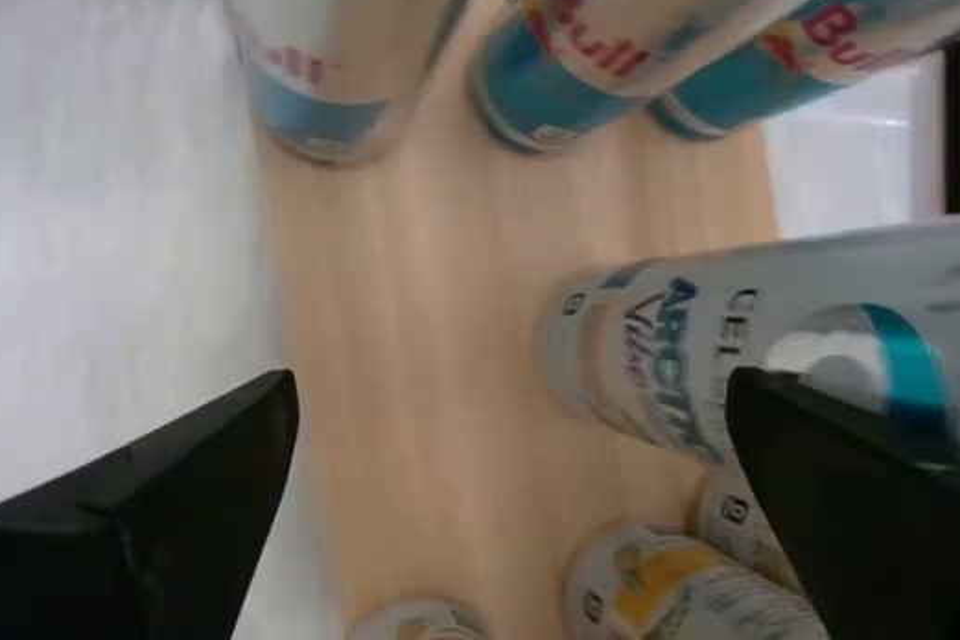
Input: Is the light-brown shelf board seen at (435, 237) beyond where the jaws end up after a 20cm advance along their pointing direction? True or false?
Output: False
Input: In this camera frame, is the white can seen at (653, 585) above or below where the gripper is pointing, i.e. should it move up or down?
Output: down
Input: Give the horizontal offset in the image from the fingertips to the slim silver beverage can seen at (894, 310). Answer in cm.
Output: right by 6
Input: How far to go forward till I'm level with the white can seen at (653, 585) in cm? Just the number.
Output: 4
Input: How should I move, left or right, to get my gripper in line with the white can seen at (653, 585)?
Output: right
Input: If you want to line up with the light-brown shelf board seen at (435, 237), is it a left or a right move?
Output: left
